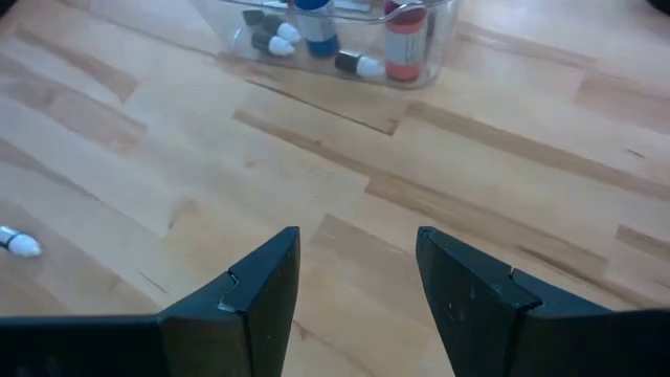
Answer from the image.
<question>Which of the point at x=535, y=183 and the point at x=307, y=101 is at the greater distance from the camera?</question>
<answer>When the point at x=535, y=183 and the point at x=307, y=101 are compared by camera distance, the farther is the point at x=307, y=101.</answer>
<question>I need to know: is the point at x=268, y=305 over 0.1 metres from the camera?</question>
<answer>No</answer>
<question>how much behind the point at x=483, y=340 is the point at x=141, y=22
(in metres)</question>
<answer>Relative to the camera, the point at x=141, y=22 is deeper than the point at x=483, y=340 by 0.342 metres.</answer>
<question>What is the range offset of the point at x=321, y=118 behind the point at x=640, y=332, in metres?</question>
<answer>The depth of the point at x=321, y=118 minus the depth of the point at x=640, y=332 comes out to 0.287 metres.</answer>
